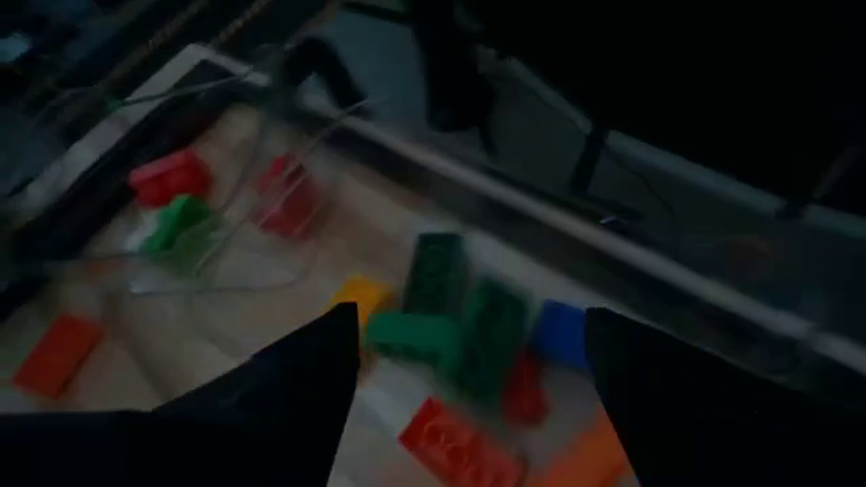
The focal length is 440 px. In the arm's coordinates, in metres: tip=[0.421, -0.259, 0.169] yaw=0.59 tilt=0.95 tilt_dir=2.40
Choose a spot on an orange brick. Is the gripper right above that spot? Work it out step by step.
Orange brick: pixel (61, 351)
Spot straight below the gripper: (552, 427)
Offset right in the image ≈ -0.392 m
Offset up in the image ≈ 0.072 m
Image right, in the arm's axes = (cos(yaw), sin(yaw)) = (cos(0.59), sin(0.59)) = (0.831, 0.556)
Image up, in the arm's axes = (-sin(yaw), cos(yaw)) = (-0.556, 0.831)
Move = offset right * image right + offset up * image up = -0.392 * (0.831, 0.556) + 0.072 * (-0.556, 0.831) = (-0.366, -0.158) m
New position = tip + move = (0.421, -0.259) + (-0.366, -0.158) = (0.055, -0.417) m
Length of the move = sqrt((-0.366)^2 + (-0.158)^2) = 0.399 m
Lined up (within 0.02 m)? 0.399 >= 0.02, so no
